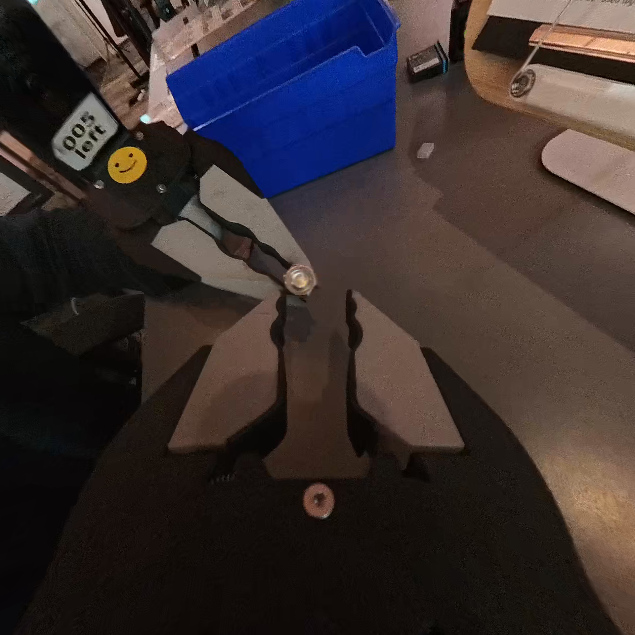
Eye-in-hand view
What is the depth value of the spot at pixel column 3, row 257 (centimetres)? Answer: 28.7 centimetres.
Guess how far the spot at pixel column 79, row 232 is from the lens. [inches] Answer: 12.2 inches.
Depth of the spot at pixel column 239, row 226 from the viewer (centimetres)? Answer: 16.7 centimetres.
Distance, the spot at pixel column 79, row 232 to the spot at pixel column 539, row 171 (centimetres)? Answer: 47.3 centimetres.
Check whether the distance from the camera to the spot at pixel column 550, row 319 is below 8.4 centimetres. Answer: No.
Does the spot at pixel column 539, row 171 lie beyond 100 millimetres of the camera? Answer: Yes.
